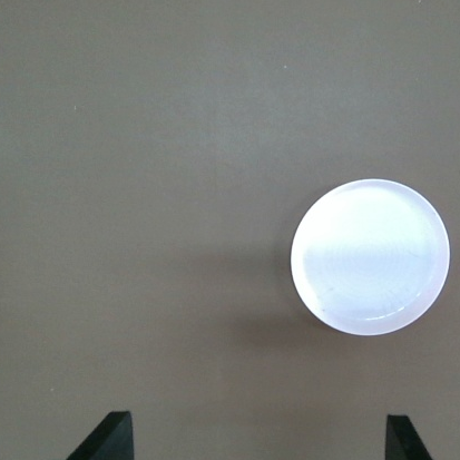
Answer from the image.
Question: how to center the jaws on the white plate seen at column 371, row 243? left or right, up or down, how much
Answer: 11.0 centimeters right, 4.8 centimeters up

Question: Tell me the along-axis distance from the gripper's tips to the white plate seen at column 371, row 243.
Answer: 35.8 centimeters

